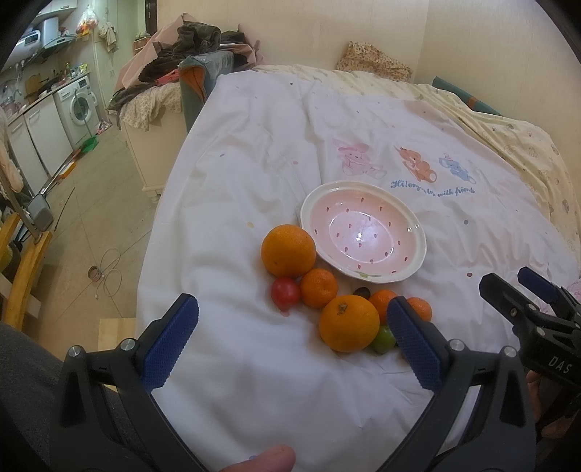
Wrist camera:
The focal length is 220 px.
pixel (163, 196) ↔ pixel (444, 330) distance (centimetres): 47.3
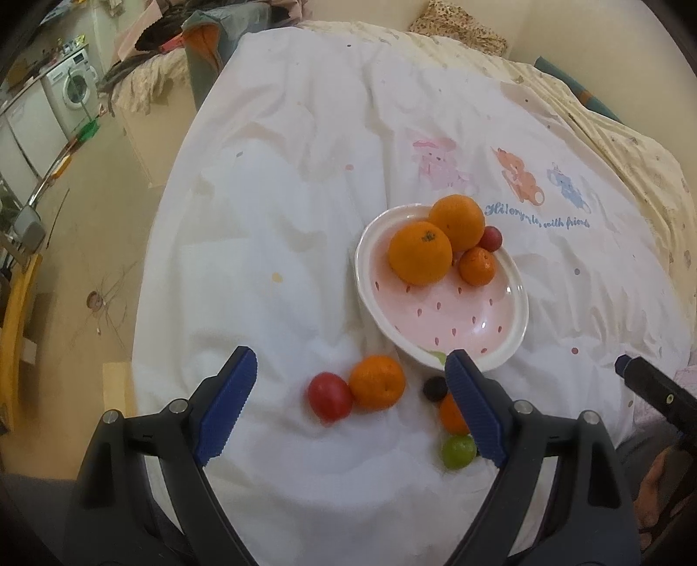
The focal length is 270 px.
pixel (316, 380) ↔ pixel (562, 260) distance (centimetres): 38.0
